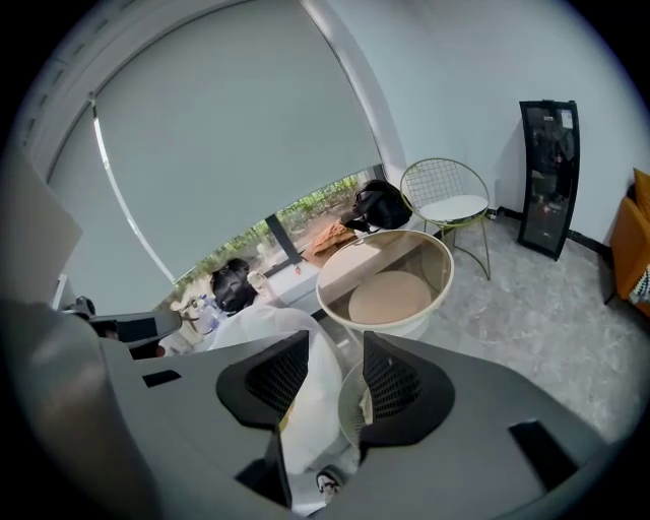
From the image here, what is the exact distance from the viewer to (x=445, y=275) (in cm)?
46.5

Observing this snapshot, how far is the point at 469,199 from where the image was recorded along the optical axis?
0.70 meters

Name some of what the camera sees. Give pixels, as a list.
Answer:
- basket (352, 408)

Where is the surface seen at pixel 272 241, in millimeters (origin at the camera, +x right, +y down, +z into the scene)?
(-507, -165, 1223)

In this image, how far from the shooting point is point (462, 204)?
699 mm

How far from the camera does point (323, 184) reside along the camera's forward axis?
90.6cm

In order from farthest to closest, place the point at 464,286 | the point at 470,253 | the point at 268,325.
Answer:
1. the point at 470,253
2. the point at 464,286
3. the point at 268,325

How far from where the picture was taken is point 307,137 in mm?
759

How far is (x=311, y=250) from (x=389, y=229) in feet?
1.75

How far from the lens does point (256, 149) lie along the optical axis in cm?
69.6

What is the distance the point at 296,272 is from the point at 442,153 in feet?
4.61

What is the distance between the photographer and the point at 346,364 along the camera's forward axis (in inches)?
21.69

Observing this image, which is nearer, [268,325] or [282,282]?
[268,325]

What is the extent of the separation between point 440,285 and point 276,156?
3.310 ft

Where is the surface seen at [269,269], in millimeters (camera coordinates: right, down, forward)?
(-483, 66, 1108)

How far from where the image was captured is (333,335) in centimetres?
95.8

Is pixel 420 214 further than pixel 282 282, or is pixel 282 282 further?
pixel 282 282

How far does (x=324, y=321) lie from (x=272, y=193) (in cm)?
92.6
